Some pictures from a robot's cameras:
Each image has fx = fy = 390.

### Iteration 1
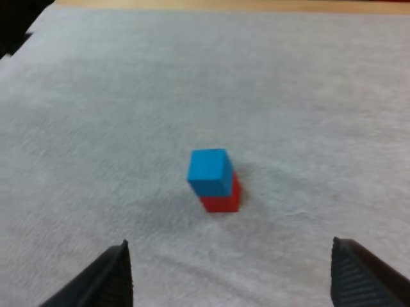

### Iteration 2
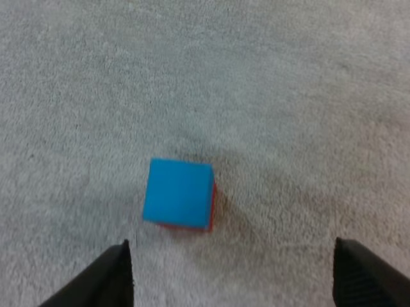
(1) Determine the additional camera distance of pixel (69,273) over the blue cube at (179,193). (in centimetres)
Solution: 6.9
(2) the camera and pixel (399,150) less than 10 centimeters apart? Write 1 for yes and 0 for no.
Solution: 0
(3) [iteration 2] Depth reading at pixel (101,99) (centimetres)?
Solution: 34.7

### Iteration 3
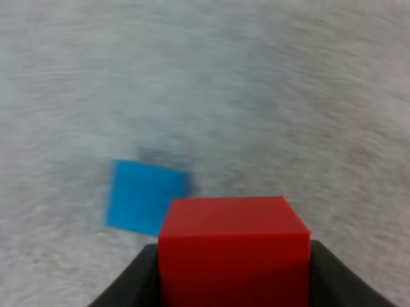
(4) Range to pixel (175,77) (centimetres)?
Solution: 26.5
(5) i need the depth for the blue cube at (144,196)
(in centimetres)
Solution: 23.5
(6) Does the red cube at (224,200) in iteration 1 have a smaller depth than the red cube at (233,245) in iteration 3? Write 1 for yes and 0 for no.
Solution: 0
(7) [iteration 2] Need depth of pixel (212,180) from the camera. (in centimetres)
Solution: 27.0
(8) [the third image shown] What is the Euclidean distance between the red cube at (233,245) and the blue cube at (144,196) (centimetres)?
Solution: 14.5
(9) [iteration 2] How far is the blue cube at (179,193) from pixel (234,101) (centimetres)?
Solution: 12.7
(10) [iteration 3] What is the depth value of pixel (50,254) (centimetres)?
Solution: 27.0
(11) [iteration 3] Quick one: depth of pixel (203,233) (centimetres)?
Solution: 9.9
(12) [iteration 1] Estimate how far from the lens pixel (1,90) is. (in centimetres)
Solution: 74.1
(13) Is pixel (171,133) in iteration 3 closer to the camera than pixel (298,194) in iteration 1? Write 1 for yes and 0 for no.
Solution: 1
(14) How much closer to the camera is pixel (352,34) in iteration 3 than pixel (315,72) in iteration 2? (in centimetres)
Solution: 9.0
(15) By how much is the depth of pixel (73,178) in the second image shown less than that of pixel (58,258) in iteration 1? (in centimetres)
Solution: 16.9
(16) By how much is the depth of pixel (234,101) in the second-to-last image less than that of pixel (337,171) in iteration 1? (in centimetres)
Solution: 12.5
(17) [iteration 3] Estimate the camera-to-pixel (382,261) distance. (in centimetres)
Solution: 25.1
